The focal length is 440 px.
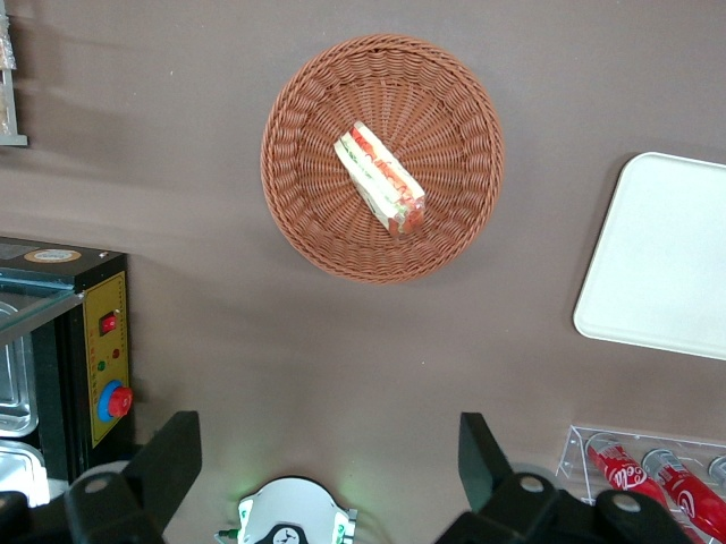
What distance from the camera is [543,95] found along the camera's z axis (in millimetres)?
552

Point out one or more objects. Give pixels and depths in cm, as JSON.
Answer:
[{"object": "basket", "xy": [307, 217], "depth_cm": 58.4}, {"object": "sandwich", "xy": [381, 179], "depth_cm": 48.7}]

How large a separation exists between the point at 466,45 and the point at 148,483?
1.872ft

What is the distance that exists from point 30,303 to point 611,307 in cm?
76.0

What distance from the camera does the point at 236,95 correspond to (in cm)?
56.0

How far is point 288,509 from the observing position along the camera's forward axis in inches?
26.30

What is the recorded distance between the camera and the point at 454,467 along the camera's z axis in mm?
724

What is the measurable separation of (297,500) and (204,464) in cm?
17.4

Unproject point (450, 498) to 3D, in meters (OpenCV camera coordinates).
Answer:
(0.144, 0.374, 0.744)

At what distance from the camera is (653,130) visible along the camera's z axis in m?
0.561

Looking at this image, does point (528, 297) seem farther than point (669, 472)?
No

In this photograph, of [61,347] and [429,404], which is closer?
[61,347]

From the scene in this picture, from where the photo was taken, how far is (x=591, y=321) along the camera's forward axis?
0.640 metres

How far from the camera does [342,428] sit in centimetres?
70.7

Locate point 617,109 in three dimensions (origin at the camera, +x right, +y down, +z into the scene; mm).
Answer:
(319, -214, 554)

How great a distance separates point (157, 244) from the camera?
62.0 centimetres

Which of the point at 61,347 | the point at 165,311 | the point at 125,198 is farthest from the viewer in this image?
the point at 165,311

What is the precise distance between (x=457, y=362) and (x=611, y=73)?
435 millimetres
